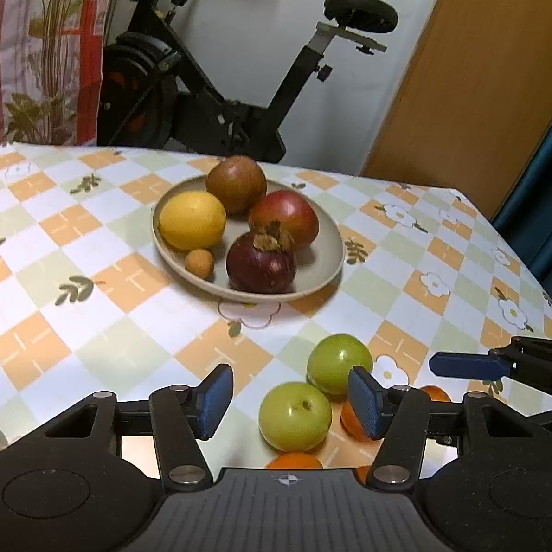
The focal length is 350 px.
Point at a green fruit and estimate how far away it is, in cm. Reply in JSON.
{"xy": [294, 417], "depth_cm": 19.5}
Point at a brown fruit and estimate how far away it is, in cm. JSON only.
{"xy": [238, 182], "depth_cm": 33.4}
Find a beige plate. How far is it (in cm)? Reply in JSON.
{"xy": [317, 264], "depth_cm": 34.9}
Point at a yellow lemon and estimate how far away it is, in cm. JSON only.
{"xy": [194, 218], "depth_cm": 27.8}
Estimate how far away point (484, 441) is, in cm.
6.6
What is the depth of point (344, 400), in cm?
25.4
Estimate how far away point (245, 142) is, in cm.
102.1
